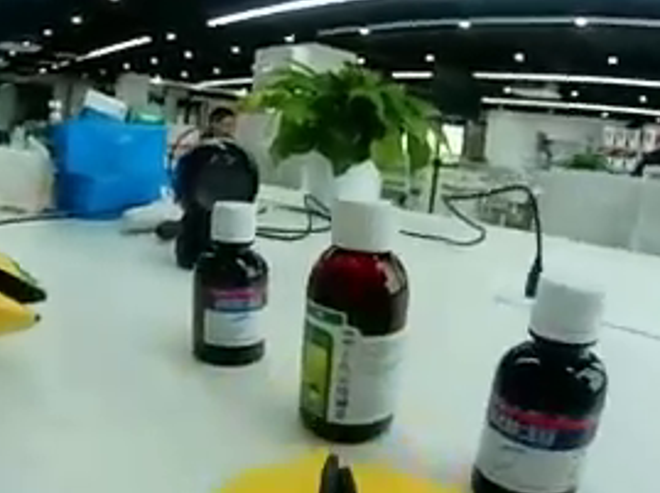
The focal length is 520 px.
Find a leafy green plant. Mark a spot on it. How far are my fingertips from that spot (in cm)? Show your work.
Where the fingertips would meet: pixel (401, 422), depth ≈ 12.8 cm
Leafy green plant: pixel (347, 114), depth ≈ 94.5 cm
Forward = object depth - fingertip depth = 94.5 - 12.8 = 81.7 cm
Right of the fingertips ≈ -3.2 cm
Down from the fingertips ≈ -23.4 cm
Straight-line distance = sqrt(forward^2 + right^2 + down^2) = sqrt(81.7^2 + (-3.2)^2 + (-23.4)^2) = 85.0 cm
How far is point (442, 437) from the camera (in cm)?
24.5
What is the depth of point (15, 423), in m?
0.195
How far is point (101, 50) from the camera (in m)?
5.455
